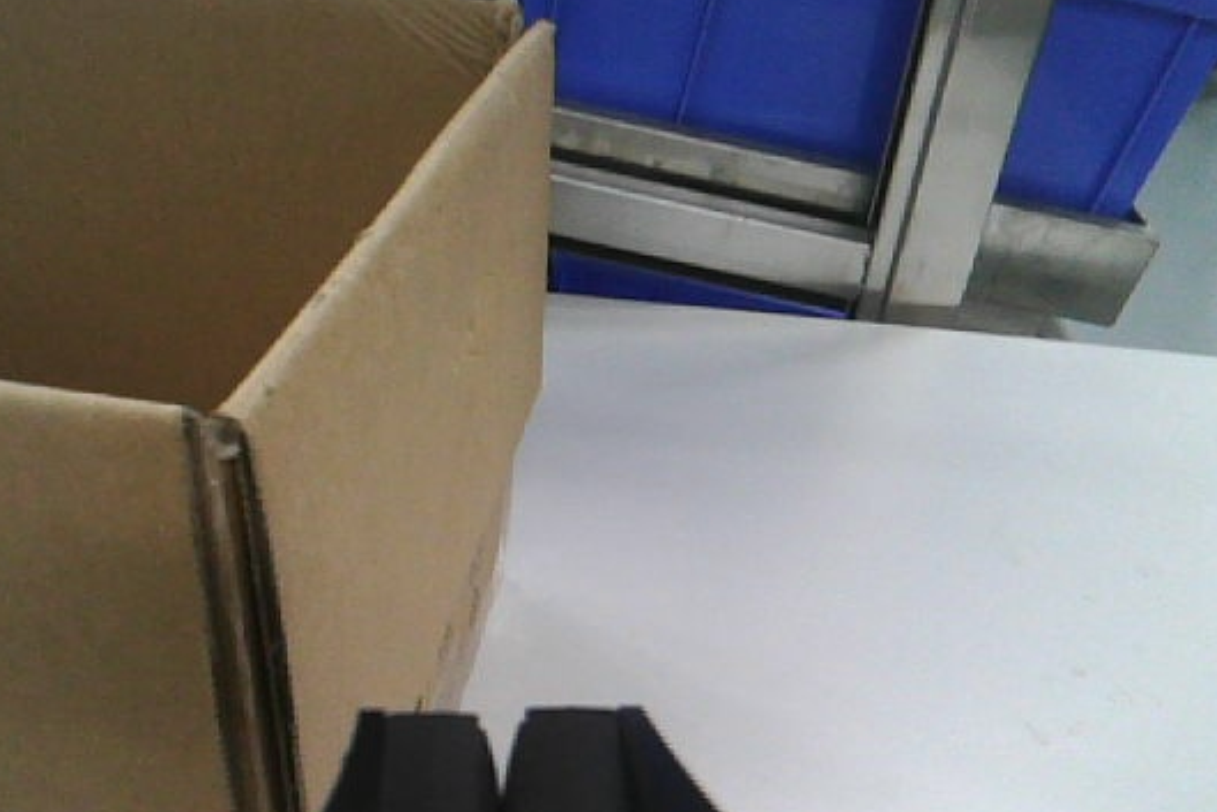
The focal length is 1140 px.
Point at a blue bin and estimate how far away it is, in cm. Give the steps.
Location: (1135, 42)
Edges: (1040, 57), (1189, 104)
Apparent size = sqrt((1189 - 1040)^2 + (104 - 57)^2) = 156 px
Physical size: about 9.9 cm
Distance = focal length * physical size / apparent size = 1140 * 9.9 / 156 = 72.3 cm
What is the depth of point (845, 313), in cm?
80.9
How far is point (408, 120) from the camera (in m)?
0.364
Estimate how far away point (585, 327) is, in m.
0.705
